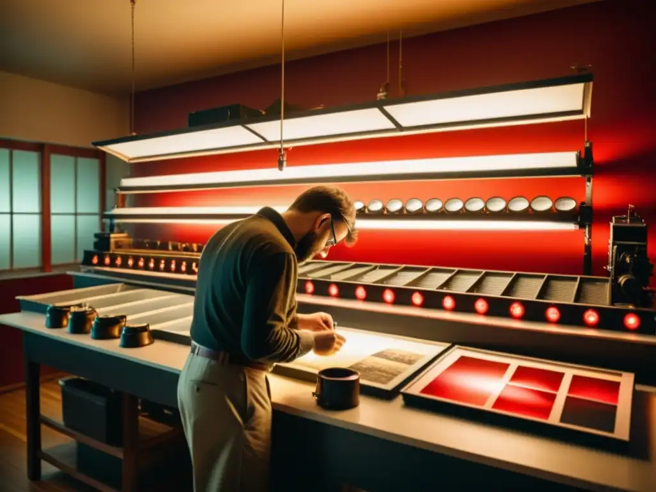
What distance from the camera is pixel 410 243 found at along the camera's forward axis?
332 centimetres

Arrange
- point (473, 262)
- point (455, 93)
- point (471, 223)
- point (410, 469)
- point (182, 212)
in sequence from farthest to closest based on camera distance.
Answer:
point (182, 212) > point (473, 262) > point (471, 223) > point (455, 93) > point (410, 469)

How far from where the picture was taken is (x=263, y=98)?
13.3 ft

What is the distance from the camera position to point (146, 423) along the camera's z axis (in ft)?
10.6

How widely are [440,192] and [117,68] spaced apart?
10.0ft

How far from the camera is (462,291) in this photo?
242 cm

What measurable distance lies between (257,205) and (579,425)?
2.96 m

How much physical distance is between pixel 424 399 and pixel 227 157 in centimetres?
314

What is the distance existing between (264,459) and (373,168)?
1.79 metres

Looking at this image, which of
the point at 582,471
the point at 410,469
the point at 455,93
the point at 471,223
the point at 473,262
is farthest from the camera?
the point at 473,262

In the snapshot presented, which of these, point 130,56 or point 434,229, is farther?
point 130,56

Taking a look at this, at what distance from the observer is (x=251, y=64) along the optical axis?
4047 millimetres

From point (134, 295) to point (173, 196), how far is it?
1515mm

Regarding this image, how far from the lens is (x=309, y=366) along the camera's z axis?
79.2 inches

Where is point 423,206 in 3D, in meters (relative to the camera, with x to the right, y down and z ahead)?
(0.55, -0.23, 2.79)

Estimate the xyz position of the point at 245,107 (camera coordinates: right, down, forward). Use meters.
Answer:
(-0.48, -0.80, 2.79)

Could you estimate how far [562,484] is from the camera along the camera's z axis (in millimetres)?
1265

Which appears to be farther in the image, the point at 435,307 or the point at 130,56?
the point at 130,56

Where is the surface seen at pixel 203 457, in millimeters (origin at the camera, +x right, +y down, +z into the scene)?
(-439, 743, 1697)

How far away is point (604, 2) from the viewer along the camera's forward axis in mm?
2691

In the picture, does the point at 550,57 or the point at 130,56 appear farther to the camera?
the point at 130,56

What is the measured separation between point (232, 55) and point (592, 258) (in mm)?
2973

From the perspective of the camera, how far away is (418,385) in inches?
69.6
